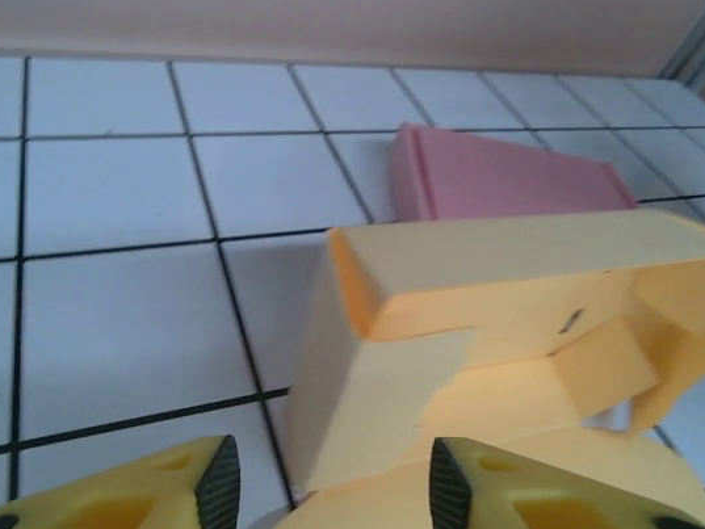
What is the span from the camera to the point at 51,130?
0.32 metres

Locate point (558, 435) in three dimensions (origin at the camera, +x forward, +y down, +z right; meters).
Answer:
(0.262, 0.085, 0.103)

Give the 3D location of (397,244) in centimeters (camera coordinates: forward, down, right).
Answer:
(16.1, -0.6, 1.4)

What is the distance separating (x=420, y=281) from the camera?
0.488 ft

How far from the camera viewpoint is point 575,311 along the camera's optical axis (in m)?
0.26

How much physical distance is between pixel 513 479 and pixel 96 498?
58 millimetres

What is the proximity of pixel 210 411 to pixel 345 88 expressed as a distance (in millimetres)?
310

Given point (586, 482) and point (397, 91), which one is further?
point (397, 91)

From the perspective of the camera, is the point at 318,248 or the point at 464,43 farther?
the point at 464,43

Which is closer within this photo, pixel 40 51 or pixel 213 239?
pixel 213 239

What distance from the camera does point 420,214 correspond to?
28.8cm

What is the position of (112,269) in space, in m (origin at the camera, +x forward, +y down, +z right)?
(0.261, 0.003, -0.124)

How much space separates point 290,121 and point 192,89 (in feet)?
0.26

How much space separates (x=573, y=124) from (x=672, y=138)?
0.388 feet

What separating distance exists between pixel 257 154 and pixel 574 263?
240 millimetres

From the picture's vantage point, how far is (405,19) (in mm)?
497

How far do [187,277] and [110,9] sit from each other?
0.26 m

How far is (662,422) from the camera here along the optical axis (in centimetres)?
28.4

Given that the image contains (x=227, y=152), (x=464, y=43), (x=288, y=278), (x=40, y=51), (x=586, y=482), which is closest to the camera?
(x=586, y=482)

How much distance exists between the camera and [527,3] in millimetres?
534

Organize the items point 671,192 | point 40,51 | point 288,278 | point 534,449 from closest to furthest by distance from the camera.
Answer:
point 534,449, point 288,278, point 40,51, point 671,192

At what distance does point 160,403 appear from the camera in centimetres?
22.1

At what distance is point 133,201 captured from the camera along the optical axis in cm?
29.6
